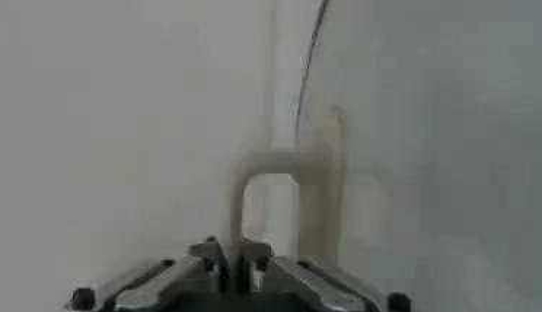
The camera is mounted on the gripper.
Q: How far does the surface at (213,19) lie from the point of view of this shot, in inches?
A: 20.2 in or so.
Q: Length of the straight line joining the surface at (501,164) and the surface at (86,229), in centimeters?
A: Looks like 48.9 cm.
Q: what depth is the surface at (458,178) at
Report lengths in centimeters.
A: It's about 24.2 cm away.
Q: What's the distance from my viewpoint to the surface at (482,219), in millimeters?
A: Its depth is about 227 mm.
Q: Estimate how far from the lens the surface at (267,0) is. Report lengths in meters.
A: I'd estimate 0.517 m.
